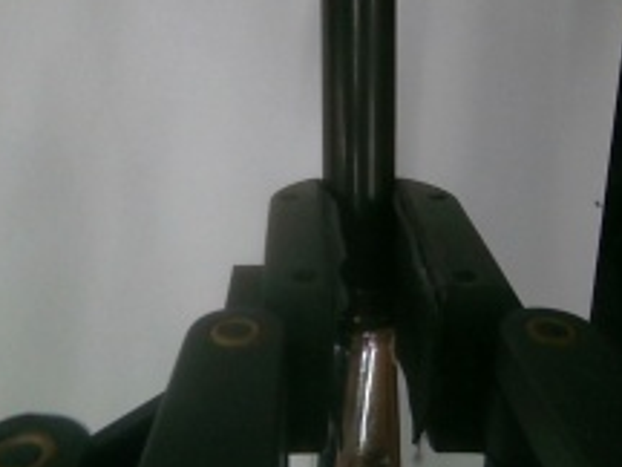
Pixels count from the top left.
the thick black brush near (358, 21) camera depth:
3in
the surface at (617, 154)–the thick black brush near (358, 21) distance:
10in
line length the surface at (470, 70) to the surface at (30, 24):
6in
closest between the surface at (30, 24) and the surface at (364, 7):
the surface at (364, 7)
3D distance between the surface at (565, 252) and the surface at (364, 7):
6in
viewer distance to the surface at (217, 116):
8in
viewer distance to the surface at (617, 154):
12in
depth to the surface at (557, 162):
9in
